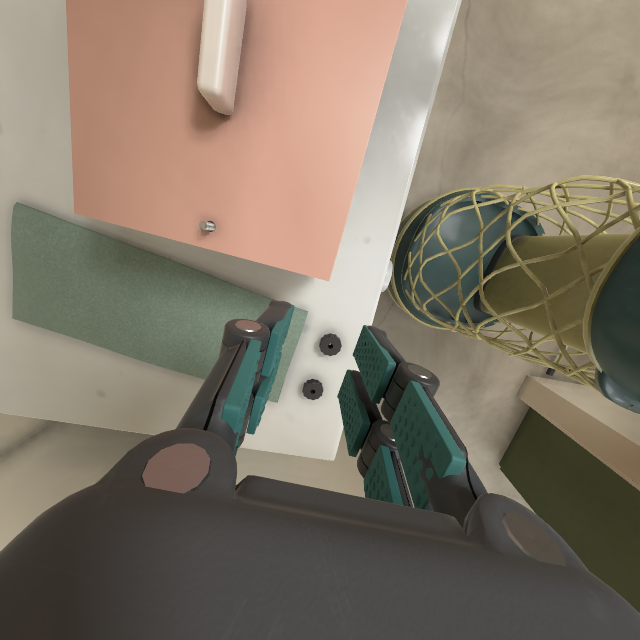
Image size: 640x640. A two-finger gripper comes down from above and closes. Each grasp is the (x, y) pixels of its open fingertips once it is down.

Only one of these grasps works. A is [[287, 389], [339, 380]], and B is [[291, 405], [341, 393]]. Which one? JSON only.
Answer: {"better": "A", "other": "slips"}

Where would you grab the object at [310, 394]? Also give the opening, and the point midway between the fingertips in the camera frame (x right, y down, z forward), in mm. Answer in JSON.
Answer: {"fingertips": [[295, 386], [331, 386]], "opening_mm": 50, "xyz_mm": [-9, 93, 335]}

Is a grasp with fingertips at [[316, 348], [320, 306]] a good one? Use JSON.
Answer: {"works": false, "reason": "slips"}

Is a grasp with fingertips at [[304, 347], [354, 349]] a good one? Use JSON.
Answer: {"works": true}

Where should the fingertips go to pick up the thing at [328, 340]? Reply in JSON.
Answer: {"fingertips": [[312, 344], [348, 339]]}

